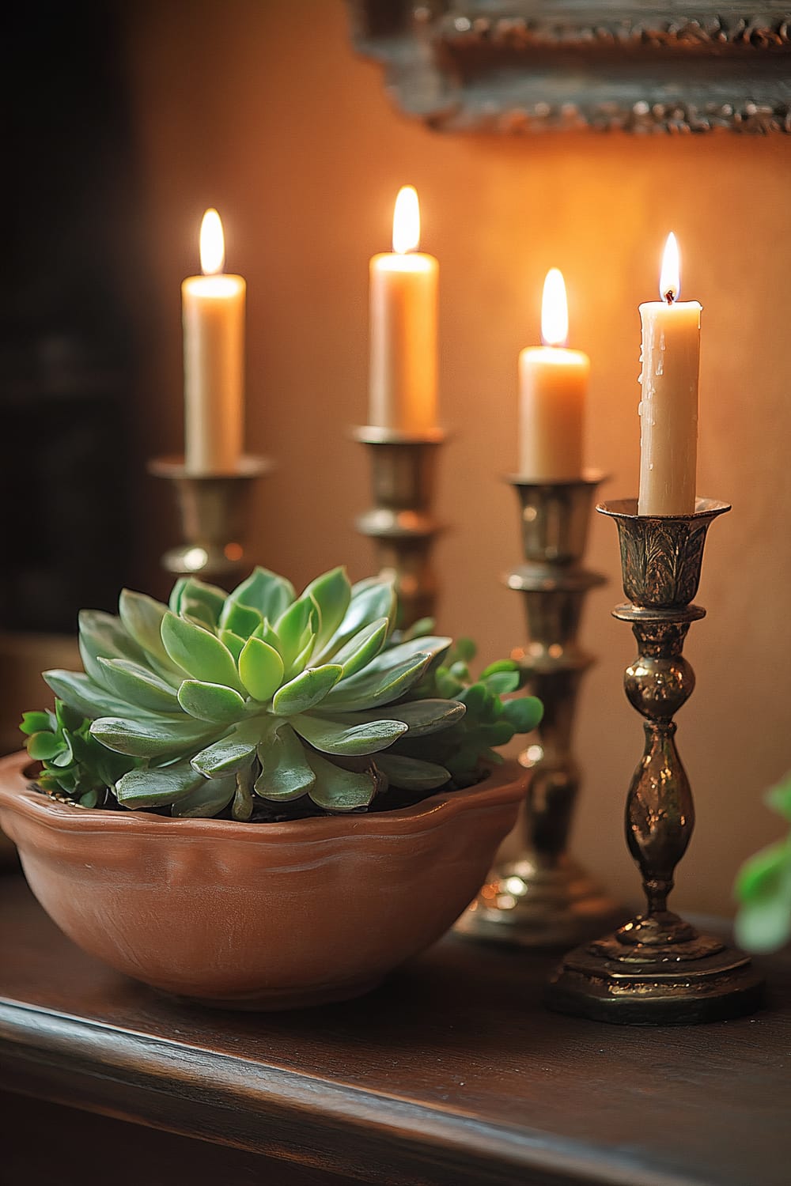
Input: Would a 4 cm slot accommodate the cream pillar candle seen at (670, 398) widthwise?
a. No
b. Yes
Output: b
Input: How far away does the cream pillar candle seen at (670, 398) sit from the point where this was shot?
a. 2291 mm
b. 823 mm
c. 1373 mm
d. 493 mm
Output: b
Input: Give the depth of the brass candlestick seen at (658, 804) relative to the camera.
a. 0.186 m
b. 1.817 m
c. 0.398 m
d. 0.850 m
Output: d
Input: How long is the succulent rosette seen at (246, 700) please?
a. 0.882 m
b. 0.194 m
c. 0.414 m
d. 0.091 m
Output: b
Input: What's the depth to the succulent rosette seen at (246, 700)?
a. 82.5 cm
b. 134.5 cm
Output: a
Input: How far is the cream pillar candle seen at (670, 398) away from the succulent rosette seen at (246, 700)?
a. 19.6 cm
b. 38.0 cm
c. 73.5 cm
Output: a
